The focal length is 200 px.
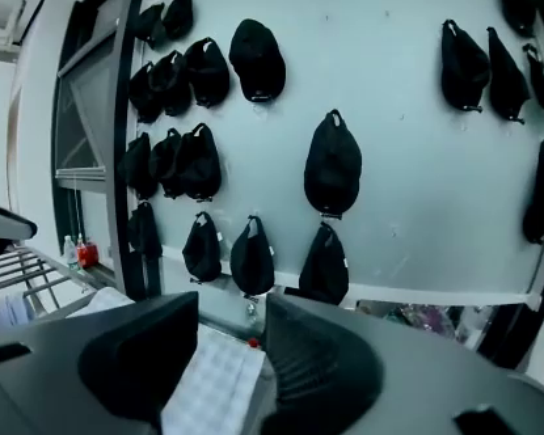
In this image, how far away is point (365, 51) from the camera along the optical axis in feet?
1.46

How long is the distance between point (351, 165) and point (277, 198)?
244 millimetres

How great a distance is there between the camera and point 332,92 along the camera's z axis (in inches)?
19.57

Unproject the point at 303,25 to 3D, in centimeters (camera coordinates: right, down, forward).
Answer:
(12.7, -57.7, 46.0)

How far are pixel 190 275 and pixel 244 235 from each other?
1.342 feet

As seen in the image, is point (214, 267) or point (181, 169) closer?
point (181, 169)

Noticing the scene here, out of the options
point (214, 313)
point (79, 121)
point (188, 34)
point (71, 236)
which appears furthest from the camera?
point (71, 236)

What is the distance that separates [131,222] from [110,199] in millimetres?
139

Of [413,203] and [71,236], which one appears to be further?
[71,236]

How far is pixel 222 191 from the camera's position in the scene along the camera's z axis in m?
0.65

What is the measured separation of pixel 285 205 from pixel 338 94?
0.35m

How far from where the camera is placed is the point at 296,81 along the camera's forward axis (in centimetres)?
51.3

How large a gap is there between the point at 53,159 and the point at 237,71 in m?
1.51

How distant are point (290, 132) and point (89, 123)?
1.50 metres

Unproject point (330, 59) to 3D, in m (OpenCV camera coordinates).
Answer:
(0.189, -0.441, 0.473)

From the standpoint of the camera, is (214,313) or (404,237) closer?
(404,237)

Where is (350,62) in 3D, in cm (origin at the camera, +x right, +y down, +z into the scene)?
(24.1, -42.3, 46.2)

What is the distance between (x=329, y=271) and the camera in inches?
21.83

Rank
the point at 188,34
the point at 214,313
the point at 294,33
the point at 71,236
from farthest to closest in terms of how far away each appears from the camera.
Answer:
1. the point at 71,236
2. the point at 214,313
3. the point at 188,34
4. the point at 294,33

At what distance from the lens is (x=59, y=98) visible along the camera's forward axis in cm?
76.7

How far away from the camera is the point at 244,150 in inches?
23.71

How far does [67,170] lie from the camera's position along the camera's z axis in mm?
842

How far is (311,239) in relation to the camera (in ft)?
1.99
